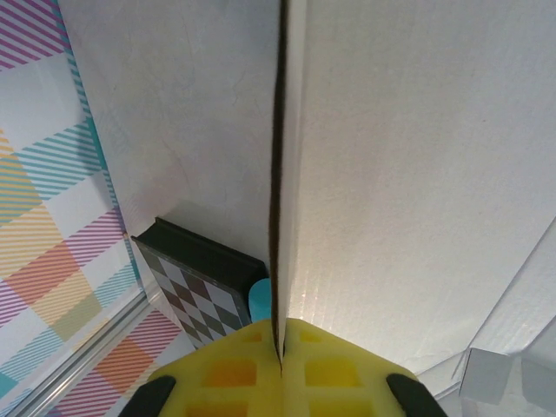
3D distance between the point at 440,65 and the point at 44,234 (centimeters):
51.9
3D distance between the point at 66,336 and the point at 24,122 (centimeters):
46.0
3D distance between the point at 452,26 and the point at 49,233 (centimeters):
52.7
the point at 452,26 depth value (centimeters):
14.0
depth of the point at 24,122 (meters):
0.364
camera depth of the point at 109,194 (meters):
0.531
